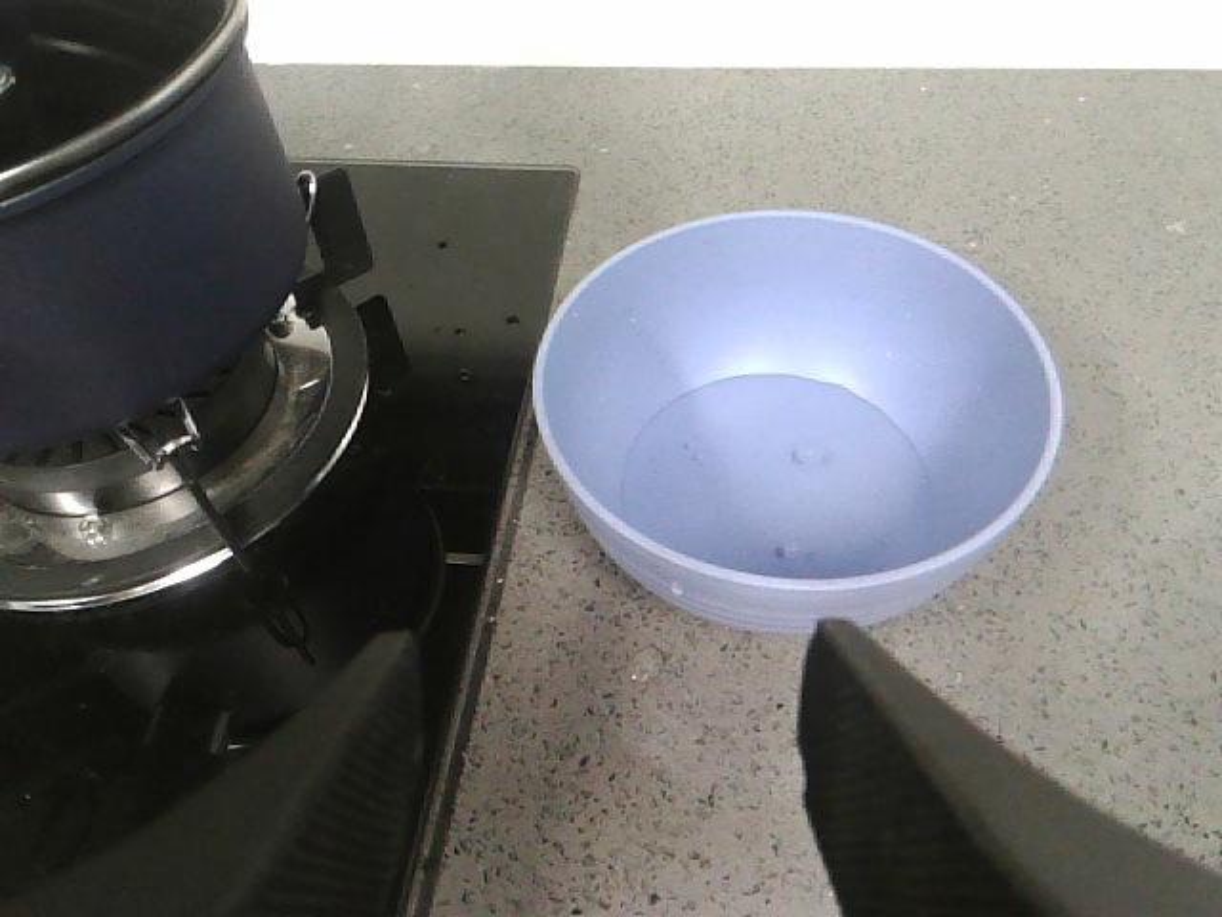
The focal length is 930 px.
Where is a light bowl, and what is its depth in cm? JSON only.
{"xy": [799, 411], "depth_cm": 34.1}
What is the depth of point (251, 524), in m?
0.32
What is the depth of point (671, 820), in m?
0.26
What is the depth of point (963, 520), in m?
0.28
